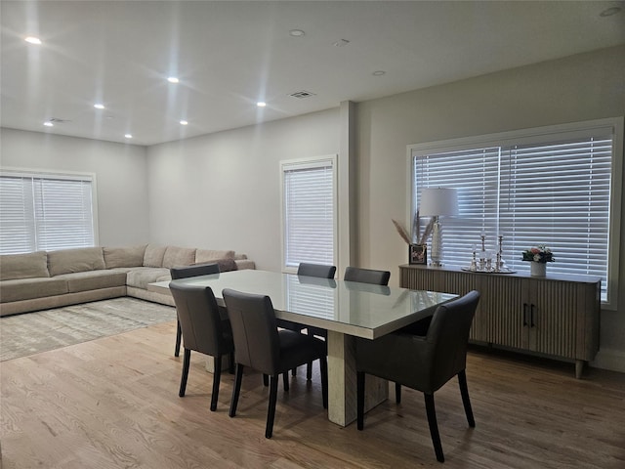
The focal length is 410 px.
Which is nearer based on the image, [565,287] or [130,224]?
[565,287]

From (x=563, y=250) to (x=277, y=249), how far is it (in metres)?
3.68

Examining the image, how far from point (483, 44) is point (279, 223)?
360cm

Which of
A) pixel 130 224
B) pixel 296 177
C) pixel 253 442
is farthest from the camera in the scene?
pixel 130 224

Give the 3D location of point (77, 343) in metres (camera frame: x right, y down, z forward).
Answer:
(-2.55, 1.18, 4.43)

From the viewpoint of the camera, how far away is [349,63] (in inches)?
147

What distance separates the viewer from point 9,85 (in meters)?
4.26

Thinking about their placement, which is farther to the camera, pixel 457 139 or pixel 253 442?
pixel 457 139

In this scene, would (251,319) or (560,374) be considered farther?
(560,374)

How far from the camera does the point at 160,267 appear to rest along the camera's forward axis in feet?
23.7

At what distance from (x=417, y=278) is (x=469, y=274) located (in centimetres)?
53

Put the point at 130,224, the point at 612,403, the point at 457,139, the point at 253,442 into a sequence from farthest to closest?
the point at 130,224 > the point at 457,139 > the point at 612,403 > the point at 253,442

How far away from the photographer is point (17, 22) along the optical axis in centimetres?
290

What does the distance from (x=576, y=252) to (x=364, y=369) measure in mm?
2416

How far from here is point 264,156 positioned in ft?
20.2

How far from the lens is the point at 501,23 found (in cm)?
296

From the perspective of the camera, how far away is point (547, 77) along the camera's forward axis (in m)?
3.71

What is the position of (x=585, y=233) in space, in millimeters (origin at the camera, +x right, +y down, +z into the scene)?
(2406, -13, 3600)

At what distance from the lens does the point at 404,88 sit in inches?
175

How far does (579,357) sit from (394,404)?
1.62 meters

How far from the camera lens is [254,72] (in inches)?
155

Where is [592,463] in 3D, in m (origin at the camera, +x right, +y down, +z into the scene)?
(1.52, 1.24, 2.21)

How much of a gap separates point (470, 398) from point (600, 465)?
93 cm
